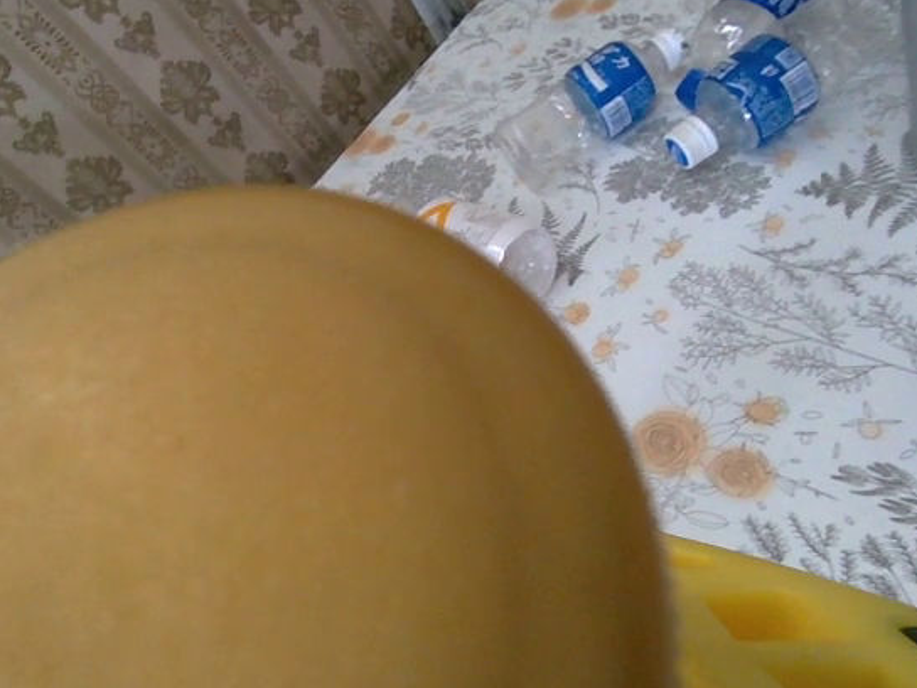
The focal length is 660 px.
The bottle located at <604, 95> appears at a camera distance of 50 centimetres.
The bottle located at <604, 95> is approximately 7 centimetres in width.
